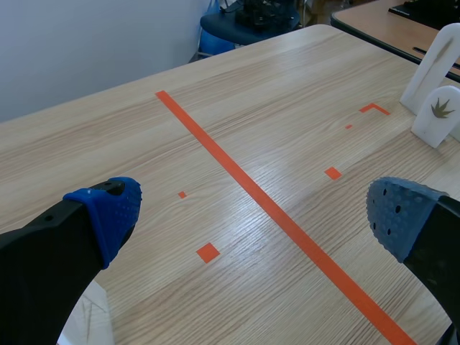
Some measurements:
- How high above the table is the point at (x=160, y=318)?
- The point at (x=160, y=318) is 0 mm above the table.
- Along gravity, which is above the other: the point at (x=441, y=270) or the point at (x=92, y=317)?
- Of the point at (x=441, y=270) and the point at (x=92, y=317), the point at (x=441, y=270) is higher.
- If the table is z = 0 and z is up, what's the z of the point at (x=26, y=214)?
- Relative to the table, the height of the point at (x=26, y=214) is 0 mm.
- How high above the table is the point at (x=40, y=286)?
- Measured up from the table, the point at (x=40, y=286) is at 235 mm.
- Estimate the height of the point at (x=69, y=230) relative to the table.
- The point at (x=69, y=230) is 235 mm above the table.
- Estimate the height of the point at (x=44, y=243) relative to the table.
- Relative to the table, the height of the point at (x=44, y=243) is 241 mm.
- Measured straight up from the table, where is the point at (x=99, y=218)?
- Relative to the table, the height of the point at (x=99, y=218) is 228 mm.
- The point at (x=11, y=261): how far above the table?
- Relative to the table, the height of the point at (x=11, y=261) is 246 mm.
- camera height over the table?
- The lens's height over the table is 305 mm.
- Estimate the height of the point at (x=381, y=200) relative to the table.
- Measured up from the table, the point at (x=381, y=200) is at 225 mm.
